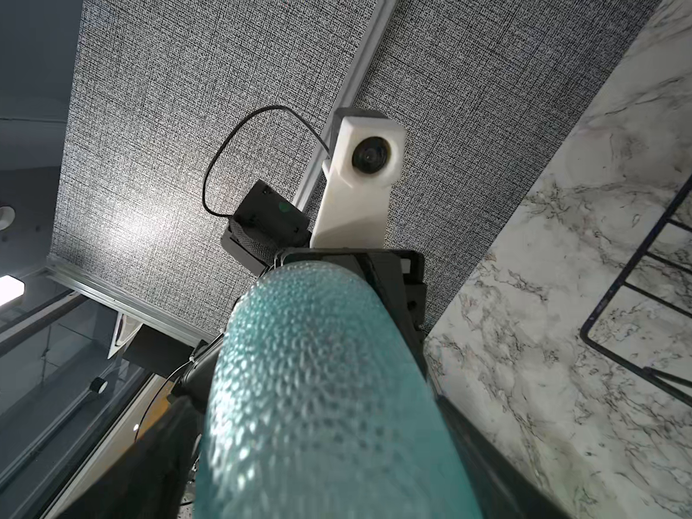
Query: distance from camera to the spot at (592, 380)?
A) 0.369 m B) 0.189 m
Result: A) 0.369 m
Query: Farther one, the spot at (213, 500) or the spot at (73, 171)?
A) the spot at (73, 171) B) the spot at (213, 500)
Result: A) the spot at (73, 171)
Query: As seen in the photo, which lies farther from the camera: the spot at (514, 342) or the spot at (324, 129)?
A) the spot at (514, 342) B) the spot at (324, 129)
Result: B) the spot at (324, 129)
